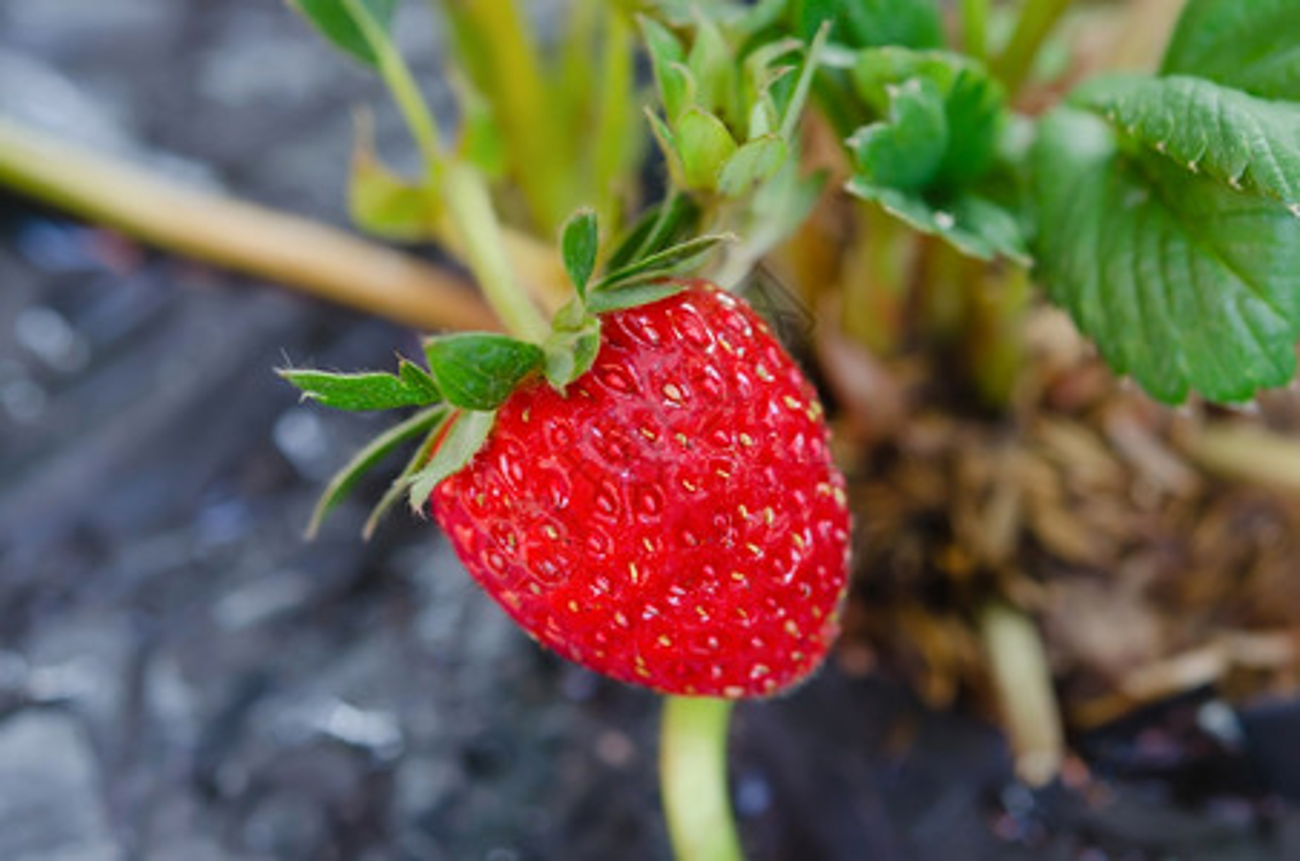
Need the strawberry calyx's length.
roughly 4.2 centimeters
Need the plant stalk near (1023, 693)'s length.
roughly 2.3 centimeters
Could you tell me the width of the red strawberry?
roughly 3.2 centimeters
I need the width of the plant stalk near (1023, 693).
roughly 0.7 centimeters
